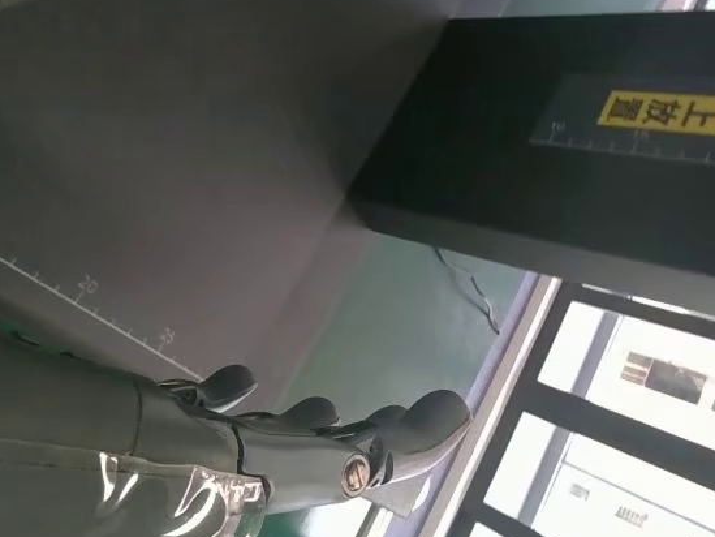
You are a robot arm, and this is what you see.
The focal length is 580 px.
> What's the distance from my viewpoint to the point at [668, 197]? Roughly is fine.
269mm.
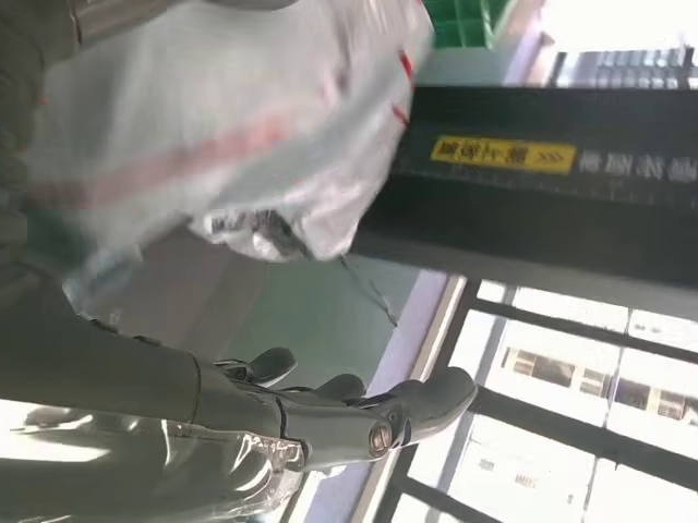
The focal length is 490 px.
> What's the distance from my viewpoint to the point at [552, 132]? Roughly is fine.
328mm.
